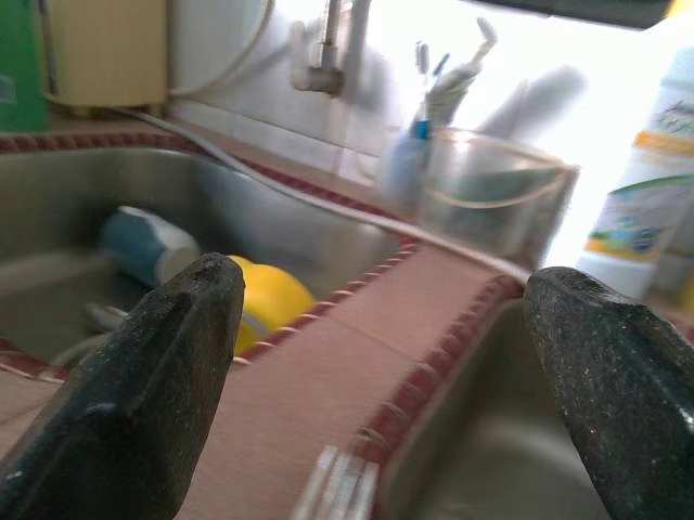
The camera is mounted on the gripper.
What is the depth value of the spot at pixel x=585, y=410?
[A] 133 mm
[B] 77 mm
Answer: B
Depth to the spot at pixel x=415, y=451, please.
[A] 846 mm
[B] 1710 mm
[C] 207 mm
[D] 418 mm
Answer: C
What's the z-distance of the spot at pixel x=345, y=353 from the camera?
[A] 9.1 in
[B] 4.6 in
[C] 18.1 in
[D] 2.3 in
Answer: A
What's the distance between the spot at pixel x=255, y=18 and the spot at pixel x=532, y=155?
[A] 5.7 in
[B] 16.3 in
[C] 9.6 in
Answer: B
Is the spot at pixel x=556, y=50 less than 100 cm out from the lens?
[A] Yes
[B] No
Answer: A
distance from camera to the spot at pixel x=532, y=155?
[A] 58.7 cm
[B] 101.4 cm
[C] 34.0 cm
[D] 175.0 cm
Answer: C
